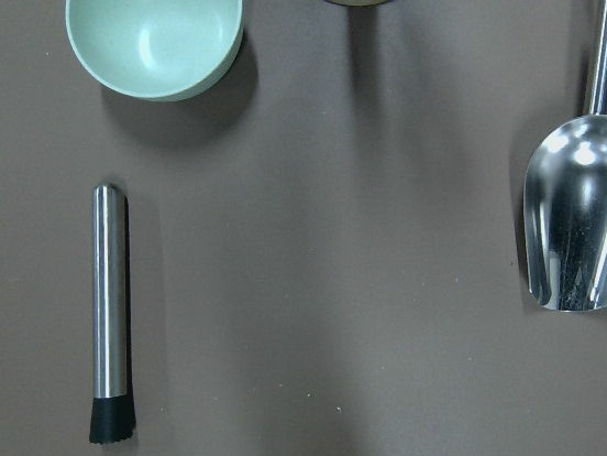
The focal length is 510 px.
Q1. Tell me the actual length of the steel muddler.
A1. 20.3 cm.

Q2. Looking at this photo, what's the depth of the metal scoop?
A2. 37.8 cm.

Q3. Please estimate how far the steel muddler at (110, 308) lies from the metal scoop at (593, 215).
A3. 38.1 cm.

